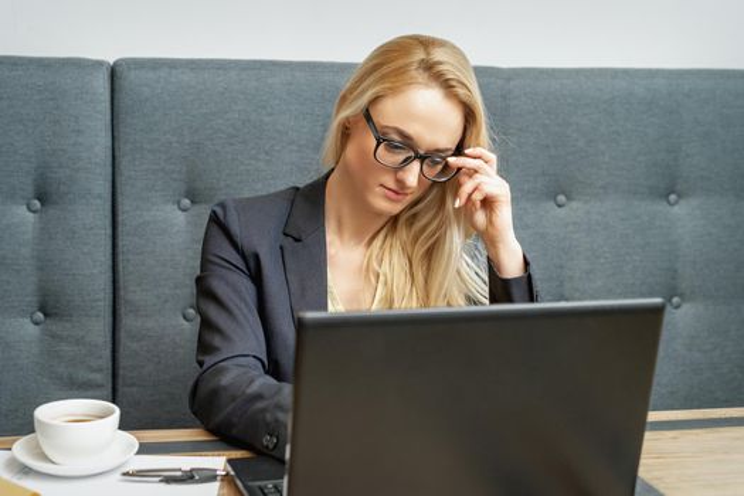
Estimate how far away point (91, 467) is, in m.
2.21
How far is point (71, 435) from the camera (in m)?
2.18
